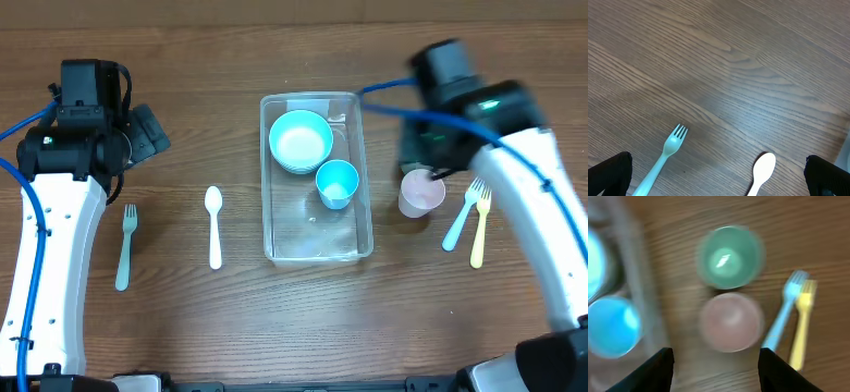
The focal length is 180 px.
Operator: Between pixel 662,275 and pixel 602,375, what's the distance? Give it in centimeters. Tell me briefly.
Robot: It's about 21.6 cm.
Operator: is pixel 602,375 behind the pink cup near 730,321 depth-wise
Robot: yes
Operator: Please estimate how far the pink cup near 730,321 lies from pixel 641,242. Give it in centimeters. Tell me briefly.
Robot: About 20.1 cm apart.
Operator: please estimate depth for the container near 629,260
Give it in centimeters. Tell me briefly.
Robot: Approximately 29.7 cm.
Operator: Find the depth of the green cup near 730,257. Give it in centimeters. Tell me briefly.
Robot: Roughly 29.7 cm.
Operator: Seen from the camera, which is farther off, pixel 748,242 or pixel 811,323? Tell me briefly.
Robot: Pixel 811,323, it's more distant.
